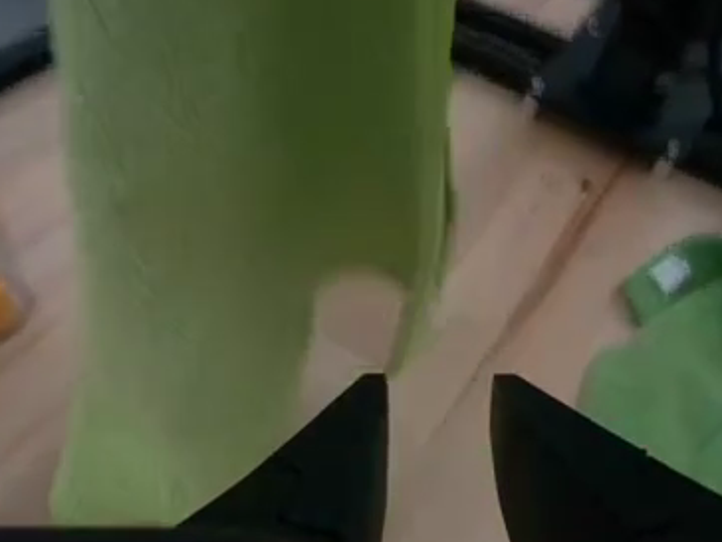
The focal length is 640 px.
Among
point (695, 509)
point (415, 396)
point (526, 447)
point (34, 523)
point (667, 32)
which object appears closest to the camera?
point (695, 509)

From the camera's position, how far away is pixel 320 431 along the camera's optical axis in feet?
0.267

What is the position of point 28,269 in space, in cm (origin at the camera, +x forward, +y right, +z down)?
(37.8, -19.2, -0.1)

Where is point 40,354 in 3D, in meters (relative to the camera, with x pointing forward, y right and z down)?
(0.344, -0.170, 0.044)

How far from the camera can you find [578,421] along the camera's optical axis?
0.273ft

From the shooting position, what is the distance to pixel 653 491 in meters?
0.063

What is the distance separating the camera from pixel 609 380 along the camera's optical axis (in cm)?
33.4

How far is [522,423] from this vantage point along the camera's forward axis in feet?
0.275

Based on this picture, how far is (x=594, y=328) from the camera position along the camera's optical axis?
373 mm

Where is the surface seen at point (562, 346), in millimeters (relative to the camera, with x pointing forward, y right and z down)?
(364, 116, 44)

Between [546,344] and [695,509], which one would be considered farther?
[546,344]

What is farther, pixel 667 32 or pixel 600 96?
pixel 600 96

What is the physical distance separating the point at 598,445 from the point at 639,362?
0.947 ft

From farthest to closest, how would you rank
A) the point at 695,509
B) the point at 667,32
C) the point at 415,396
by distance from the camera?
the point at 667,32, the point at 415,396, the point at 695,509

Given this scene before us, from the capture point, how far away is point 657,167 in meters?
0.456

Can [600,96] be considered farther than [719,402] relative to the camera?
Yes

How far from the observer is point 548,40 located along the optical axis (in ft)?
1.734

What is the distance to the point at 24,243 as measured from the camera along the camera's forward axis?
0.390 metres

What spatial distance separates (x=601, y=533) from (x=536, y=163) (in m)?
0.426

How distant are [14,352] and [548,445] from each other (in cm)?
33.9

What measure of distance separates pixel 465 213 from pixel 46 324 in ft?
0.854

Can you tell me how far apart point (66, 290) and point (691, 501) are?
36.9cm

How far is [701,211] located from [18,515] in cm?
44.8
